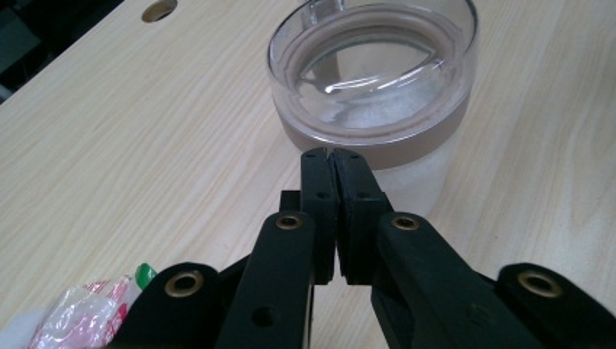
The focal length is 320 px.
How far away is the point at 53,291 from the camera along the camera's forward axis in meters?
0.216

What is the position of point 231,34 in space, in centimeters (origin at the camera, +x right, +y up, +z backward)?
(-7.9, 14.6, -32.6)

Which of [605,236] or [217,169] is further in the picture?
[217,169]

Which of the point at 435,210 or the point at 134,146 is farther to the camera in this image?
the point at 134,146

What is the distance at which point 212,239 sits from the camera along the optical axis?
0.683ft

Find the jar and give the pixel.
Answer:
[374,80]

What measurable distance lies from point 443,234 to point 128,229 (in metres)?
0.213

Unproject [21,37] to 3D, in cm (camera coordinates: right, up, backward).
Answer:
(-111.2, 53.4, -121.6)

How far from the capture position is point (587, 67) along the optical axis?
210 mm

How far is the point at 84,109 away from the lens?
0.318 metres

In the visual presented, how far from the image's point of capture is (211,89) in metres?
0.287

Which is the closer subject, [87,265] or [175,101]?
[87,265]

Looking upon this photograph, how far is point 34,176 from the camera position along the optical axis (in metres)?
0.283

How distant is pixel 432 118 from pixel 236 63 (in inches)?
9.14

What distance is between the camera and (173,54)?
33.2 centimetres

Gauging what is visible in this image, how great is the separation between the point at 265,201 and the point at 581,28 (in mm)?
260

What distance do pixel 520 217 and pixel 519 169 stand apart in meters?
0.031

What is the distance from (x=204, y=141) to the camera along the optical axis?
255 mm
